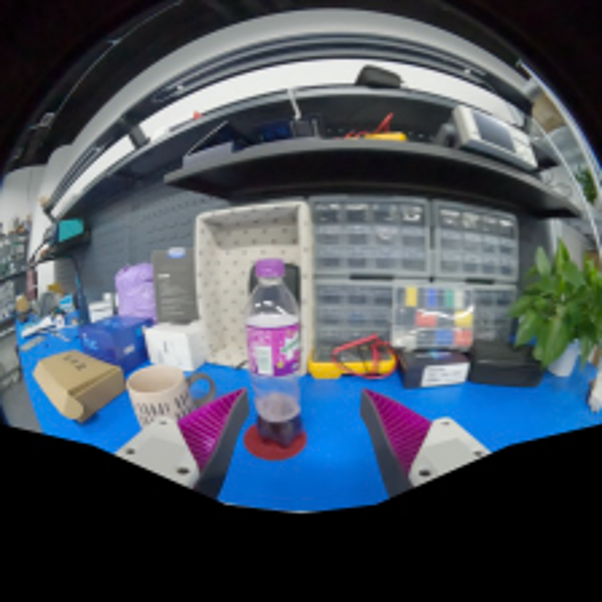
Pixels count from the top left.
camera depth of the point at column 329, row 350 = 20 inches.
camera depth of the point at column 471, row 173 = 13 inches.
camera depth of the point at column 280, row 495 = 7 inches.
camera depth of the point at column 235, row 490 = 7 inches.
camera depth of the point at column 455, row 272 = 18 inches.
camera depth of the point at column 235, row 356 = 21 inches.
